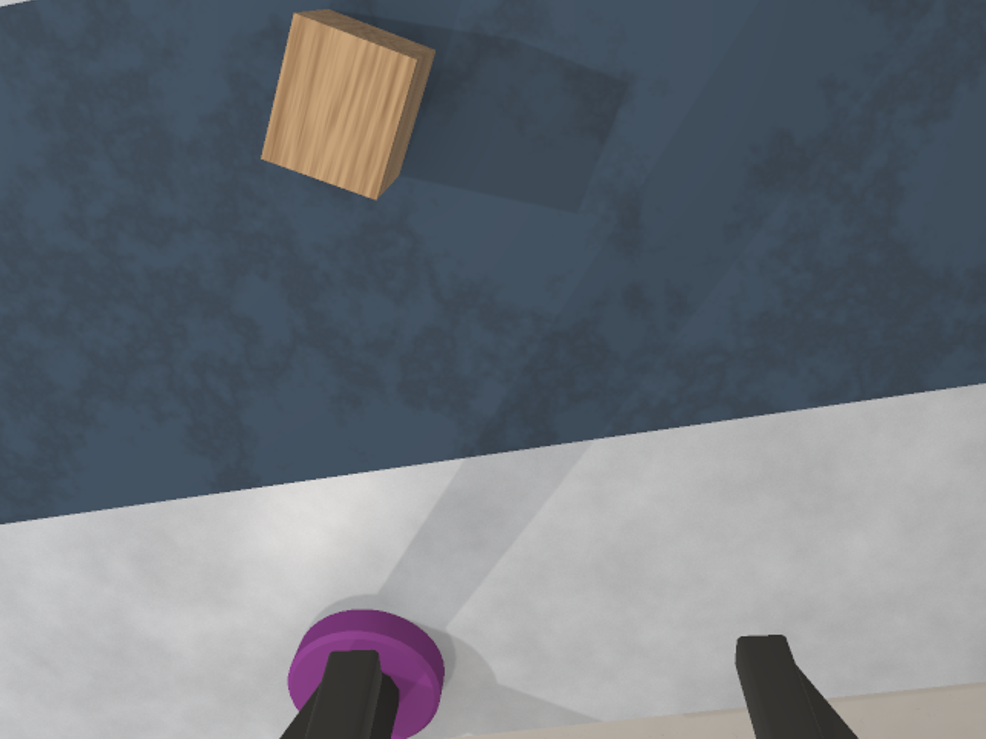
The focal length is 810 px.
Distance from the end of the fingers to the block, please.
a. 7.2 cm
b. 13.2 cm
c. 24.1 cm
d. 43.9 cm
c
How far does the TCP still need to travel forward to reach the level of the point at (799, 609)?
a. 15.9 cm
b. 10.2 cm
c. 24.7 cm
d. 38.3 cm
c
how much to nudge the hand left or right for the point at (799, 609)
a. right: 14.6 cm
b. left: 14.6 cm
a
